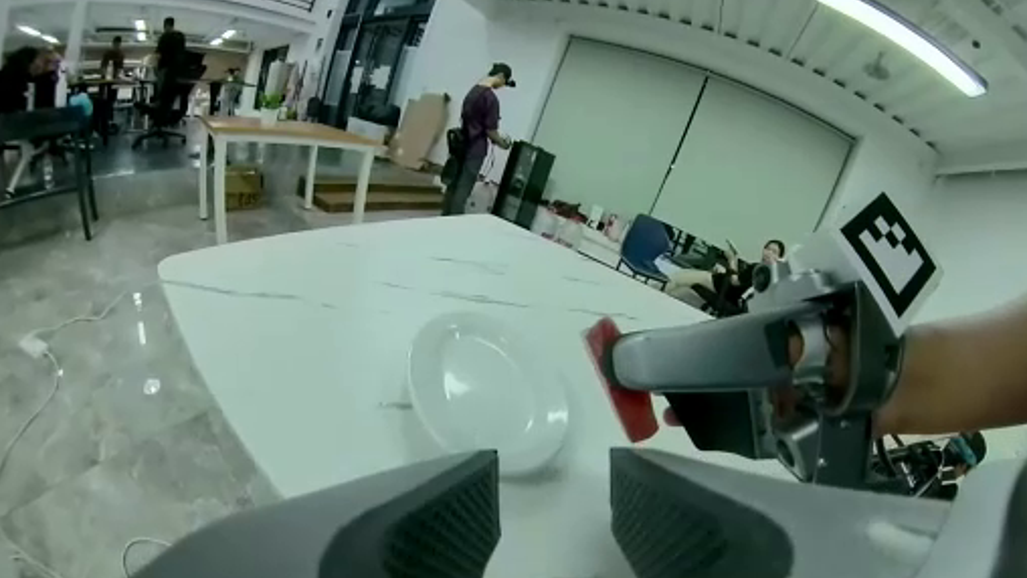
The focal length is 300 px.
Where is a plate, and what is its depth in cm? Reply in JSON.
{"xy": [486, 397], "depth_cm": 22.8}
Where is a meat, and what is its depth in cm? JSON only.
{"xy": [633, 415], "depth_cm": 13.0}
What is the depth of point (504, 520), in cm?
15.1
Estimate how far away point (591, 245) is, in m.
3.33
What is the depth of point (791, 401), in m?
0.13
